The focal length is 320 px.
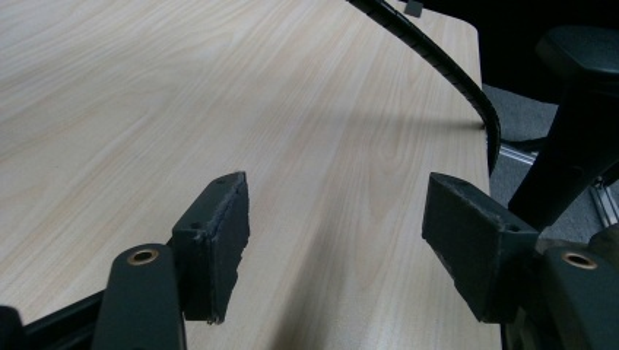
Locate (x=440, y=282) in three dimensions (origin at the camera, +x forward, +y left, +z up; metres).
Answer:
(0.159, -0.067, -0.055)

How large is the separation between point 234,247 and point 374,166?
142 millimetres

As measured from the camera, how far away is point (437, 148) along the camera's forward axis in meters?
0.230

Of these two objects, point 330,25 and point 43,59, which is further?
point 330,25

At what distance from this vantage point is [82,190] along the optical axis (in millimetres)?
162

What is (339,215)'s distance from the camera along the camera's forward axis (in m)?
0.178

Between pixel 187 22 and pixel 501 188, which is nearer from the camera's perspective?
pixel 187 22

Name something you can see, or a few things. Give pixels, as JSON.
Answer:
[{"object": "black cable", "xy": [446, 66]}]

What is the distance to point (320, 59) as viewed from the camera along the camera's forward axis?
287 millimetres

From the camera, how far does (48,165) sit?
6.63 inches

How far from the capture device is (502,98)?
146.4 centimetres

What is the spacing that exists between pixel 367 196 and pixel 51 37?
269 millimetres

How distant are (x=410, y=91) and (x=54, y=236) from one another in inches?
10.45

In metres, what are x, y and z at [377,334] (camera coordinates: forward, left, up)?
(0.138, -0.030, -0.071)

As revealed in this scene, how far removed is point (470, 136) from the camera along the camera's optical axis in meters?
0.247

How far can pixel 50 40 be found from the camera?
241mm

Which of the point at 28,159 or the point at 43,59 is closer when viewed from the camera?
the point at 28,159

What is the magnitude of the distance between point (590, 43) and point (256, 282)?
36.1 cm
